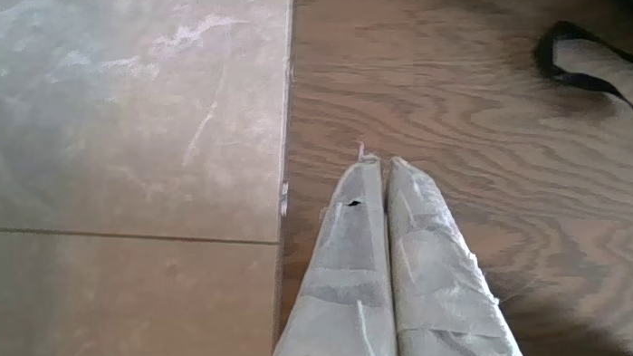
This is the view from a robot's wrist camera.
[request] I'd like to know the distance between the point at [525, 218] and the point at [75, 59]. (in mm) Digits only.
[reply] 501
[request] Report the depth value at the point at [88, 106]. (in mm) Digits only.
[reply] 617
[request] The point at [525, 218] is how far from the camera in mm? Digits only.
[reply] 607
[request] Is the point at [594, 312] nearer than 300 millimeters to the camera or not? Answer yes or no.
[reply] no
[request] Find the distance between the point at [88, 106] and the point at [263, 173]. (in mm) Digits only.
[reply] 196
